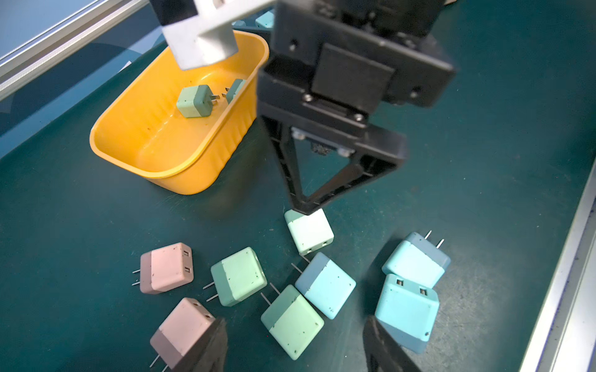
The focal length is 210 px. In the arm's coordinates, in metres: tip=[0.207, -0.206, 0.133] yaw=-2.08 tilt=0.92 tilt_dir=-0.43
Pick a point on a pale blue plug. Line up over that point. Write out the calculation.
Pale blue plug: at (406, 312)
Spot straight below the gripper: (307, 310)
Offset right in the picture ~ 0.079 m
Offset up in the picture ~ -0.002 m
Picture right, in the arm's axes = (cos(yaw), sin(yaw)) = (cos(-2.08), sin(-2.08)) = (-0.487, -0.873)
Picture up, in the arm's axes = (-sin(yaw), cos(yaw)) = (0.873, -0.487)
Move = offset right * picture right + offset up * picture up = 0.079 * (-0.487, -0.873) + (-0.002) * (0.873, -0.487) = (-0.040, -0.068) m
Target = tip + move = (0.207, -0.206) + (-0.040, -0.068) = (0.167, -0.274) m
Length of the move = sqrt((-0.040)**2 + (-0.068)**2) = 0.079 m
Lined up already (within 0.02 m)? 0.079 >= 0.02, so no
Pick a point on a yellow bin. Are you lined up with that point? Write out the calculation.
Yellow bin: at (177, 150)
Spot straight below the gripper: (307, 310)
Offset right in the picture ~ -0.182 m
Offset up in the picture ~ 0.190 m
Picture right, in the arm's axes = (cos(yaw), sin(yaw)) = (cos(-2.08), sin(-2.08)) = (-0.487, -0.873)
Picture up, in the arm's axes = (-sin(yaw), cos(yaw)) = (0.873, -0.487)
Move = offset right * picture right + offset up * picture up = -0.182 * (-0.487, -0.873) + 0.190 * (0.873, -0.487) = (0.255, 0.066) m
Target = tip + move = (0.207, -0.206) + (0.255, 0.066) = (0.462, -0.140) m
Length of the move = sqrt(0.255**2 + 0.066**2) = 0.263 m
Lined up (within 0.02 m)? 0.263 >= 0.02, so no
